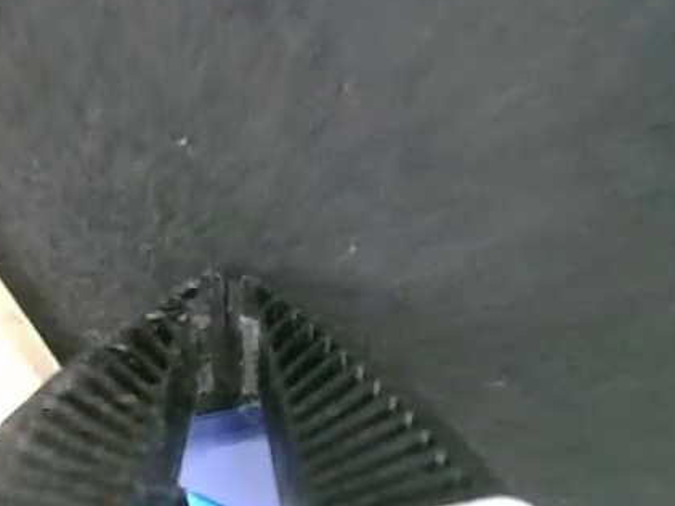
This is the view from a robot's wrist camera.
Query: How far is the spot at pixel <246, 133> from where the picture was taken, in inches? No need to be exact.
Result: 5 in.
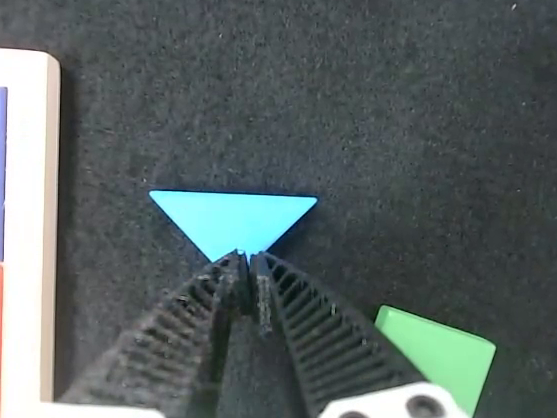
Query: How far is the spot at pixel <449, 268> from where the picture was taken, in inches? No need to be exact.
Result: 6 in.
